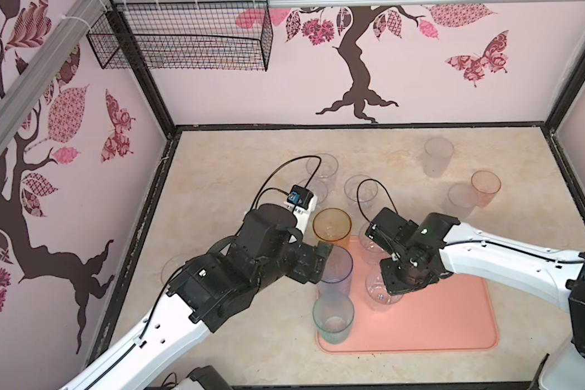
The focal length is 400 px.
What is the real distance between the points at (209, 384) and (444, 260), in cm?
43.4
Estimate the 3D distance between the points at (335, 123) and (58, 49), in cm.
71.8
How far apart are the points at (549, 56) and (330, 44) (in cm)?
61.6
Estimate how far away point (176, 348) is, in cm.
46.1
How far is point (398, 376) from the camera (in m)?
0.80
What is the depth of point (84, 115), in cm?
87.3
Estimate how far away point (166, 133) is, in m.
1.24
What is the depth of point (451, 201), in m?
0.97
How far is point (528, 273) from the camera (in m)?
0.50
